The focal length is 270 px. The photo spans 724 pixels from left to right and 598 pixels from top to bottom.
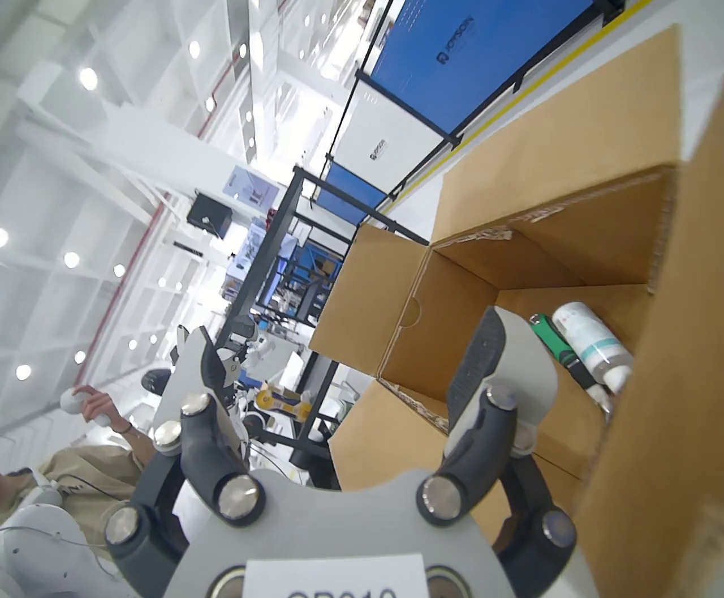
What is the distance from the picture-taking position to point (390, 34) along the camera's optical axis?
1.960 meters

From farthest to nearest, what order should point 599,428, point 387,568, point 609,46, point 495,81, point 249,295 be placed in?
point 495,81, point 609,46, point 249,295, point 599,428, point 387,568

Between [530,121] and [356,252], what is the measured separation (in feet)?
0.911

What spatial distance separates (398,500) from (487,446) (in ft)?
0.086

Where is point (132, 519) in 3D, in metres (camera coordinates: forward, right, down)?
(0.067, -0.053, 0.052)

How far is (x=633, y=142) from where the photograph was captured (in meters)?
0.174

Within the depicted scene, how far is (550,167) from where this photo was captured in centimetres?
24.1

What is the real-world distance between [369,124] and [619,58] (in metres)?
3.231

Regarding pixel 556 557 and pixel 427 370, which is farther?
pixel 427 370

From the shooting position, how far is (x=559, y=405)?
0.317 metres

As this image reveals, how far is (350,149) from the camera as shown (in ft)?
10.992

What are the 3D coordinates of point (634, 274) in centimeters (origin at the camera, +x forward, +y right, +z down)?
(25.9, 29.0, -3.4)

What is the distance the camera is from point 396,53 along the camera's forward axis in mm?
2085

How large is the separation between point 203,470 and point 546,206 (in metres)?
0.308

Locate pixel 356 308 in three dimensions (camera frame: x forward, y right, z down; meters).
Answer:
(0.439, 0.011, 0.005)

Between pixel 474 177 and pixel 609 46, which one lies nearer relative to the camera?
pixel 474 177

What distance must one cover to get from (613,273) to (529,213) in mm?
119

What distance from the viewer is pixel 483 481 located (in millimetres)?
65

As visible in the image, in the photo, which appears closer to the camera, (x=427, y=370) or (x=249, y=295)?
(x=427, y=370)

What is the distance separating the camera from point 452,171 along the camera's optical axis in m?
0.413

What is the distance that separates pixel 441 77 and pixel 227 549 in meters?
2.992

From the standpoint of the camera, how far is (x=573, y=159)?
0.721 feet

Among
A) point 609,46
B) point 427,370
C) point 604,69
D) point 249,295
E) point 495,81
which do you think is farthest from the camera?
point 495,81
